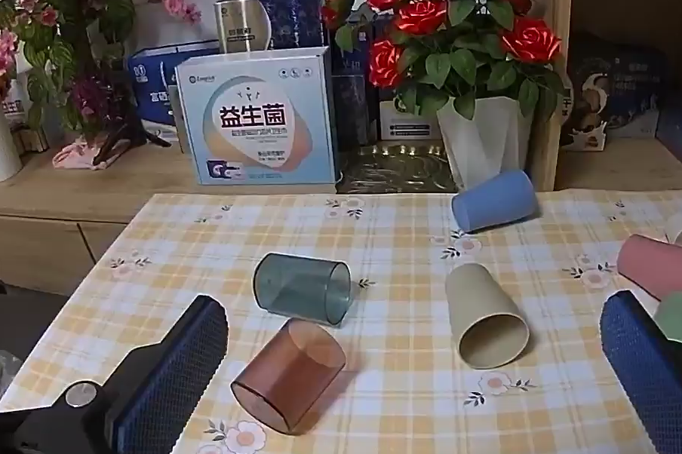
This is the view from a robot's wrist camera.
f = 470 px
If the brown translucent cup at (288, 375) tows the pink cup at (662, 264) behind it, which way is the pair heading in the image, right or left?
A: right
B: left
B
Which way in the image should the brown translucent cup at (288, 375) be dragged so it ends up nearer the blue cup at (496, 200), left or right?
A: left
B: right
B
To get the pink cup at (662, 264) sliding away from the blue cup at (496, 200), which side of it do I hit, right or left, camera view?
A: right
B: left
B
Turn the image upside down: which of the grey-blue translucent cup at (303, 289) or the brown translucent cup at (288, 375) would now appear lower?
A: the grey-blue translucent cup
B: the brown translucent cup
A
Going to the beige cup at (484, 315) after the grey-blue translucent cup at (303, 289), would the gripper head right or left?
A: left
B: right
B
